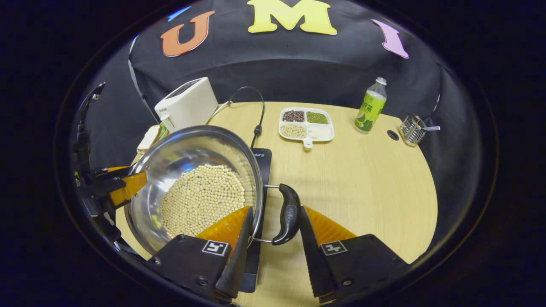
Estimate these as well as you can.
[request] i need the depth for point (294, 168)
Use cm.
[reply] 32 centimeters.
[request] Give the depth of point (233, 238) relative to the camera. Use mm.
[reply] 81 millimeters.
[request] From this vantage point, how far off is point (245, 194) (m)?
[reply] 0.20 meters.
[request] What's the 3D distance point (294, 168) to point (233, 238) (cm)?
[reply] 25 centimeters.
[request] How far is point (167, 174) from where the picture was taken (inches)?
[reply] 9 inches.
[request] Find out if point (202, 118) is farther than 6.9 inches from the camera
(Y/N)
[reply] Y.
